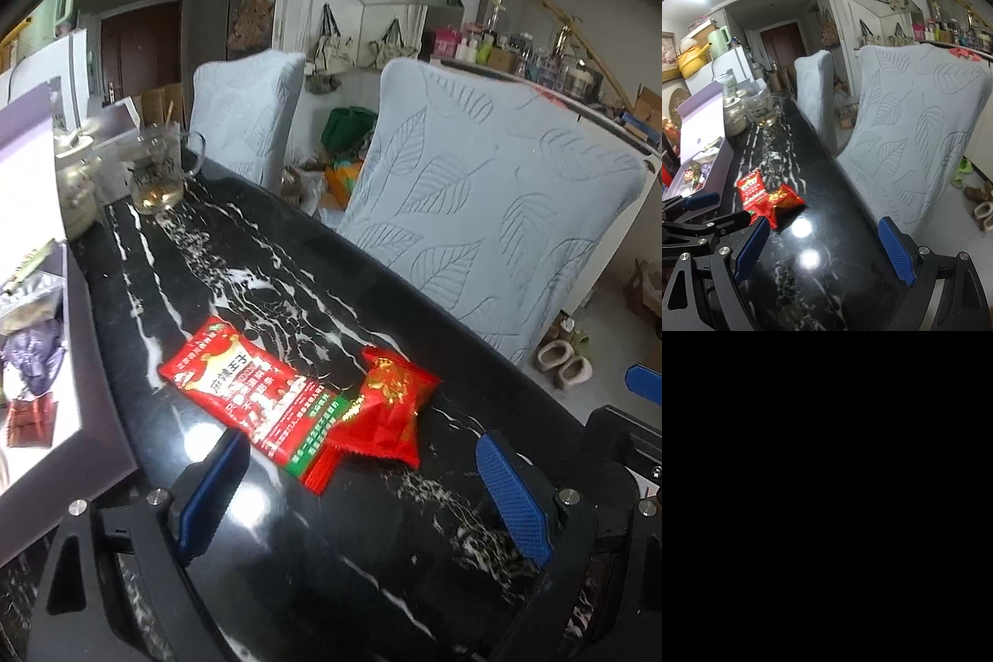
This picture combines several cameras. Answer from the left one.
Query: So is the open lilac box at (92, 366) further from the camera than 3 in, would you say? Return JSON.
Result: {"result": true}
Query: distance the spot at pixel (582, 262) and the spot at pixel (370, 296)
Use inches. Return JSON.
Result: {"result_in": 12.7}
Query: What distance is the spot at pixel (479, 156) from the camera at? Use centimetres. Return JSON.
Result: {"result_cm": 37.4}
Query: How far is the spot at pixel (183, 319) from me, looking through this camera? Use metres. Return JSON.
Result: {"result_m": 0.229}
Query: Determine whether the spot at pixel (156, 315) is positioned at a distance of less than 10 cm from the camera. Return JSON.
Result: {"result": false}
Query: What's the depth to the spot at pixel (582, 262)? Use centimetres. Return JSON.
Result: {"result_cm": 31.7}
